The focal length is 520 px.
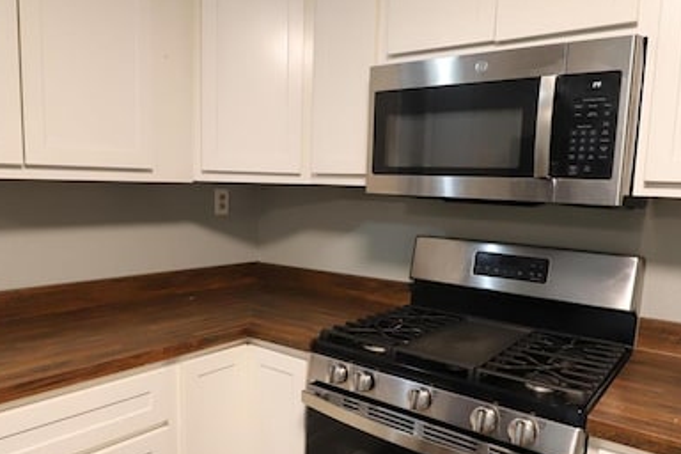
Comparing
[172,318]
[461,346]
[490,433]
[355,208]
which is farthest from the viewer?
[355,208]

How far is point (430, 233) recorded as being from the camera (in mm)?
1993

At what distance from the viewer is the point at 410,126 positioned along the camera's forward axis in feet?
5.39

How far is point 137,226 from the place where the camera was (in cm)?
211

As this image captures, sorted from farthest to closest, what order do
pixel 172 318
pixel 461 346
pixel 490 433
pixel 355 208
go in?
pixel 355 208 > pixel 172 318 > pixel 461 346 > pixel 490 433

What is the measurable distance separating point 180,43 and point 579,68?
4.34 ft

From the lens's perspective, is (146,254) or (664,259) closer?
(664,259)

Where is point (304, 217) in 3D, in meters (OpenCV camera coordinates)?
(-0.17, -0.04, 2.40)

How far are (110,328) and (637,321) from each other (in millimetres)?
1645

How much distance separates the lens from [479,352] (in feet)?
4.67

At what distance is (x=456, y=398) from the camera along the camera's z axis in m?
1.24

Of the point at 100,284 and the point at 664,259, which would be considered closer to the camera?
the point at 664,259

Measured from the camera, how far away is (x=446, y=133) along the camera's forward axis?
157 centimetres

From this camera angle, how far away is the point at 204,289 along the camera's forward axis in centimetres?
234

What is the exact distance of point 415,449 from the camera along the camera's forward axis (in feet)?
4.22

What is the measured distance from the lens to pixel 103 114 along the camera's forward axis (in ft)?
5.54

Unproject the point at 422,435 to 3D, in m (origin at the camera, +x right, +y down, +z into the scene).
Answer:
(0.21, 0.53, 1.28)

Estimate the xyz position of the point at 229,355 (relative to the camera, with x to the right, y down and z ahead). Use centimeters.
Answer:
(-37, 43, 171)

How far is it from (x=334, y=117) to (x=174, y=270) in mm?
972

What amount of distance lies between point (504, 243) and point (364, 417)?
774 millimetres

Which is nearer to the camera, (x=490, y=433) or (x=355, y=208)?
(x=490, y=433)

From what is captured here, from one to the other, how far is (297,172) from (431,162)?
58 centimetres

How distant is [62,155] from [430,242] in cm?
124
